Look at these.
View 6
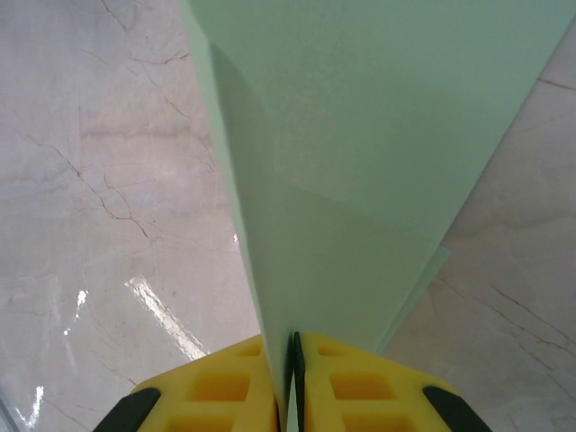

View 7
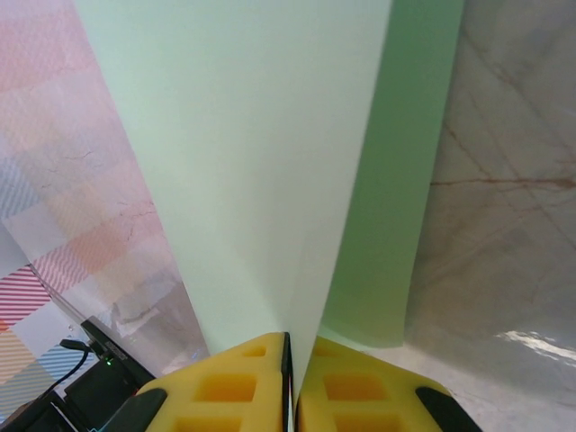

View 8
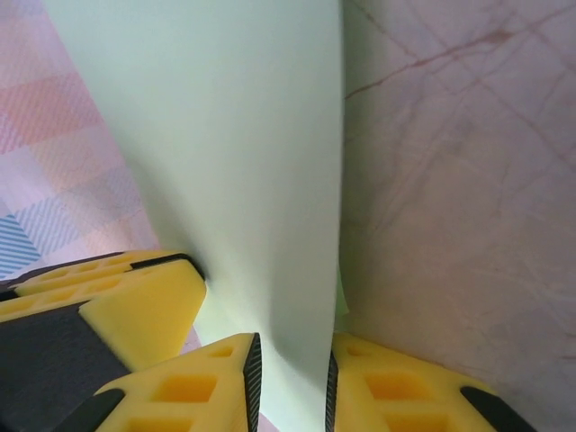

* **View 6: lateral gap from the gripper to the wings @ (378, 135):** 2 cm right
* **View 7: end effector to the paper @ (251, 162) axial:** 2 cm
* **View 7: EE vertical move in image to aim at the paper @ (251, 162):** up
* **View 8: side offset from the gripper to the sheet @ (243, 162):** 1 cm left
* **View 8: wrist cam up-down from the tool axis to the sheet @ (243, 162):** 5 cm up
